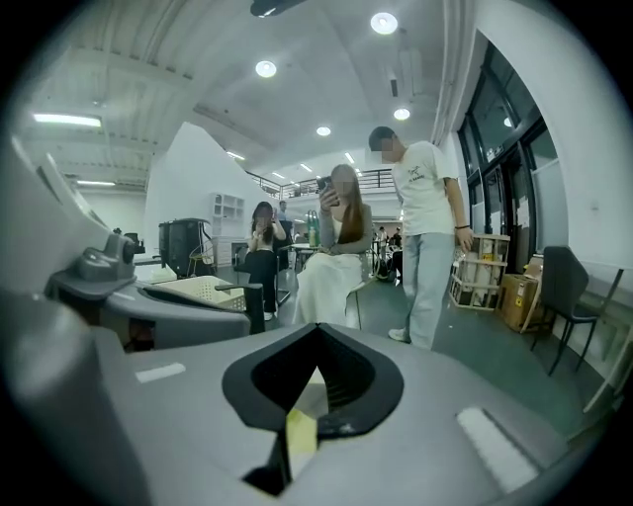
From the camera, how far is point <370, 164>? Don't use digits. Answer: Five hundred fifteen centimetres
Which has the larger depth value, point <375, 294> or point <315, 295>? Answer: Point <375, 294>
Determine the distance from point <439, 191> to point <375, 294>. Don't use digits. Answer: One hundred sixty-three centimetres
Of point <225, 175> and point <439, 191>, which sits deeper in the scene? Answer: Point <225, 175>
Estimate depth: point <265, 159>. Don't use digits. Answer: Five hundred eighty-two centimetres
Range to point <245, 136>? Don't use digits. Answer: Four hundred eighty-five centimetres
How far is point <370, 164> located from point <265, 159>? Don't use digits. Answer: Four hundred forty-seven centimetres
